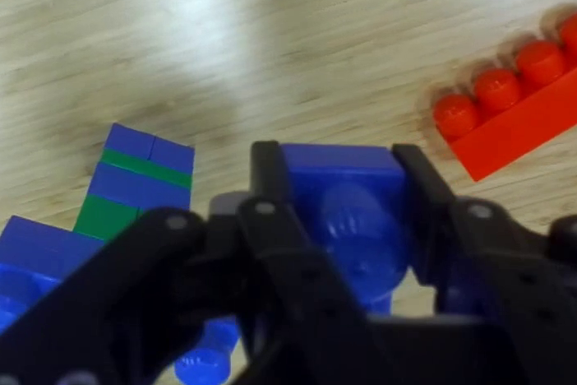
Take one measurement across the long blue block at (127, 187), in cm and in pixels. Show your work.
Actual size ~ 6.2 cm
Edges: (92, 177), (189, 207)
Size in the image = sqrt((189 - 92)**2 + (207 - 177)**2) = 102 px
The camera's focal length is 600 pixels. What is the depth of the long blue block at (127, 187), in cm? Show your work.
Depth = focal length * actual size / size in the image = 600 * 6.2 / 102 = 36.5 cm
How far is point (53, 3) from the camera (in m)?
0.398
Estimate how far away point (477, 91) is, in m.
0.410
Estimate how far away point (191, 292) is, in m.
0.117
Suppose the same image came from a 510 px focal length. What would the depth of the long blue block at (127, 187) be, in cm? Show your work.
Depth = focal length * actual size / size in the image = 510 * 6.2 / 102 = 31.0 cm
